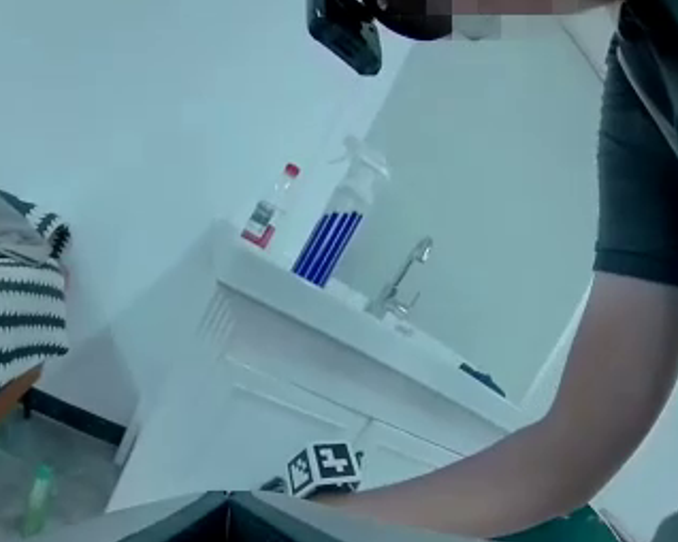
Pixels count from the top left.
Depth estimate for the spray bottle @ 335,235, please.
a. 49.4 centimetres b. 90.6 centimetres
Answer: a
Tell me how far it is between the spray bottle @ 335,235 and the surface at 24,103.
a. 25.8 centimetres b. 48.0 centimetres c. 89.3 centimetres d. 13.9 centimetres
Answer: c
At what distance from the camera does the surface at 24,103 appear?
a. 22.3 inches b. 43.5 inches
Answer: a
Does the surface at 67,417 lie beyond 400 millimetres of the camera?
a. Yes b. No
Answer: a
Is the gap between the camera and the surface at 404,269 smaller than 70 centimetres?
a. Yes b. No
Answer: b
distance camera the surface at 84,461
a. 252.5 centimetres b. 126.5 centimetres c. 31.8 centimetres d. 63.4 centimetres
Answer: d
